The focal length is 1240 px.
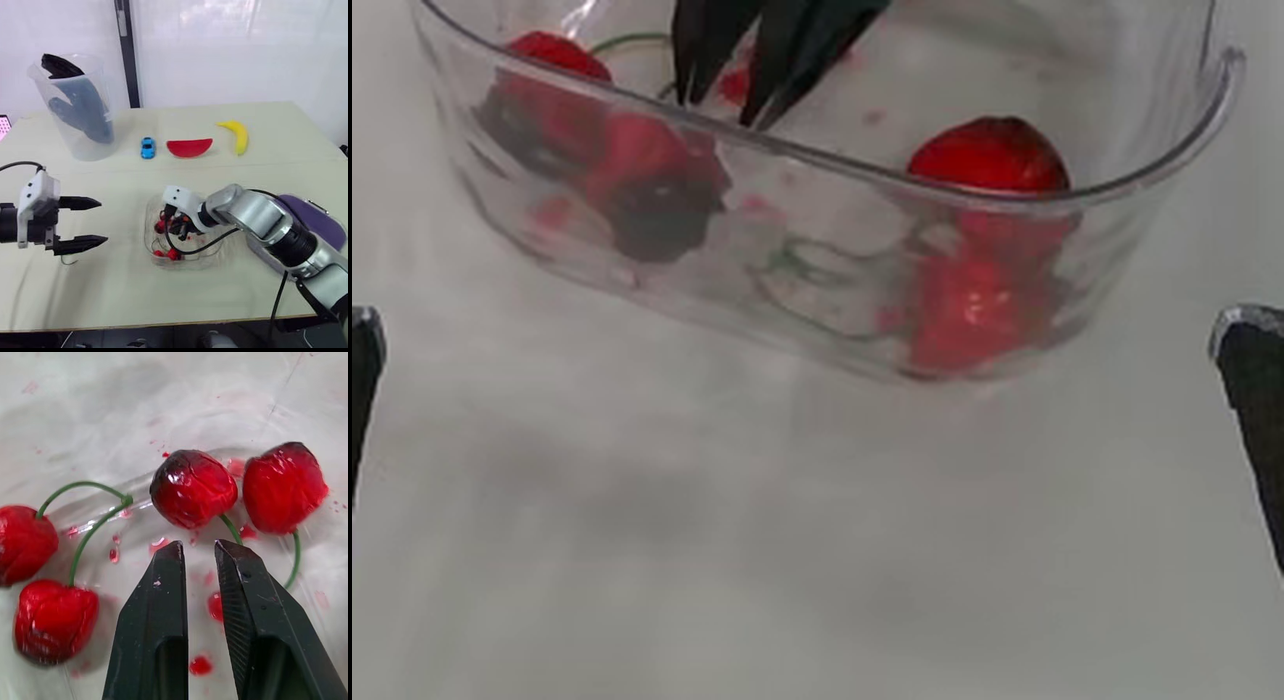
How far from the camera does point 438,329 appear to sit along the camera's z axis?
24.8 centimetres

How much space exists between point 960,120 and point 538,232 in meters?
0.10

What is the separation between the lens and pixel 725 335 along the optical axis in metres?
0.25

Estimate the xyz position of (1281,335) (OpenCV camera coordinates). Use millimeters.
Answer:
(34, -1, 95)

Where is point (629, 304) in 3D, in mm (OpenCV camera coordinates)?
(-39, -9, 255)

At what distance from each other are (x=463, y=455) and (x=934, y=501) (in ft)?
0.30

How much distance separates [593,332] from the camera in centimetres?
25.2

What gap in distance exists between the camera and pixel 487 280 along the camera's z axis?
25.4 cm

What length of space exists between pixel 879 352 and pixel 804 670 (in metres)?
0.07

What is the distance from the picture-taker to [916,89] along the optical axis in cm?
29.2

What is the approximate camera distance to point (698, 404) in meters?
0.25

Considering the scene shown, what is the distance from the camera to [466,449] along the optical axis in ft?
0.77

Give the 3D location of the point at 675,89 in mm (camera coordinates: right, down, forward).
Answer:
(-33, -60, 279)

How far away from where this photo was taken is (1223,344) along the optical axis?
10.5 centimetres

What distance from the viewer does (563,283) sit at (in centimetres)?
25.6
